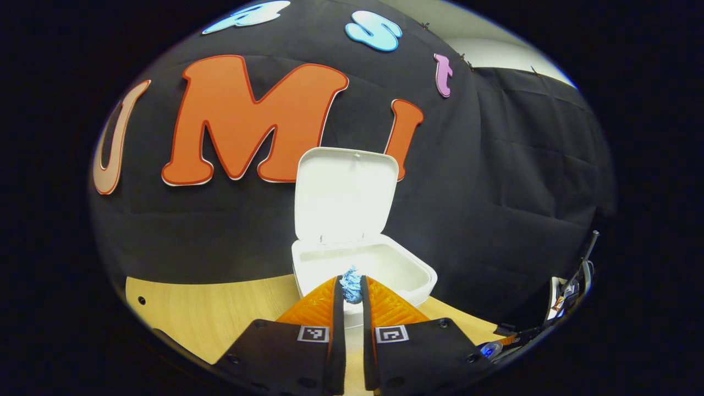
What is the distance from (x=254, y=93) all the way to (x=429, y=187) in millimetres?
666

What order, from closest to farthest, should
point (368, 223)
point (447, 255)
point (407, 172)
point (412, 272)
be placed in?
point (412, 272)
point (368, 223)
point (407, 172)
point (447, 255)

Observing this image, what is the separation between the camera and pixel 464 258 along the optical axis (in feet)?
2.342

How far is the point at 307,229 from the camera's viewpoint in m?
0.305

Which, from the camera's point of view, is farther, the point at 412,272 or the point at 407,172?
the point at 407,172

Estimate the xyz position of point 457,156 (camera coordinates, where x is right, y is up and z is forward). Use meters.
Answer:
(0.474, 0.233, 0.663)

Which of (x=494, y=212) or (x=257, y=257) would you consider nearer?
(x=257, y=257)

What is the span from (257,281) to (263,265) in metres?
0.101

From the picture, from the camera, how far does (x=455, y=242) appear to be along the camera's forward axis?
769mm

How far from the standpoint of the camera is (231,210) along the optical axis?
0.314 metres

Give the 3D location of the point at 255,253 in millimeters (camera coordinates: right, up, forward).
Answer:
(-250, -151, 390)

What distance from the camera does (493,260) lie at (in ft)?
1.914

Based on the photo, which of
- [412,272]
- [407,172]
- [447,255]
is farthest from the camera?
[447,255]

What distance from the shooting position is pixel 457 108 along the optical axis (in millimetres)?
605

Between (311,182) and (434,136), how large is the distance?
565mm

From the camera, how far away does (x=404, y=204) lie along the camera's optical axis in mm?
618

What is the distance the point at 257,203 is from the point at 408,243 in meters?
0.599

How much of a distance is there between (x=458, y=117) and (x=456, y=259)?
79.1 cm

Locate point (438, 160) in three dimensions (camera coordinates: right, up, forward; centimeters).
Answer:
(35.0, 19.0, 63.3)

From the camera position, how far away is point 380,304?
9.0 centimetres

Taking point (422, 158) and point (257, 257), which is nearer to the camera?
point (257, 257)

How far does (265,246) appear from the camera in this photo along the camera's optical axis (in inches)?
15.75

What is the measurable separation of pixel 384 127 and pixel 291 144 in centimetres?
27.0
